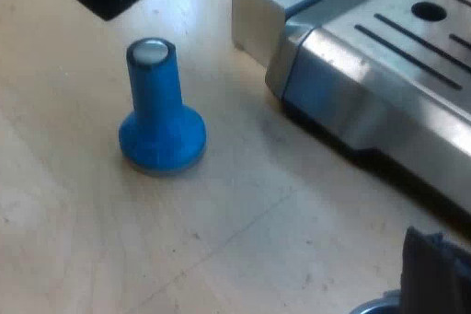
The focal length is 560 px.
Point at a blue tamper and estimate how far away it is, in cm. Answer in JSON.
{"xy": [161, 115], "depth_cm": 29.8}
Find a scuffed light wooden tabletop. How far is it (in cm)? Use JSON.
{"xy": [26, 179], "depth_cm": 32.3}
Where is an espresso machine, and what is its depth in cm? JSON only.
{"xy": [384, 77], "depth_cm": 28.0}
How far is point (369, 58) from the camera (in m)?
0.288
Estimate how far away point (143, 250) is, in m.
0.286
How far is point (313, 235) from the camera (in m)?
0.286
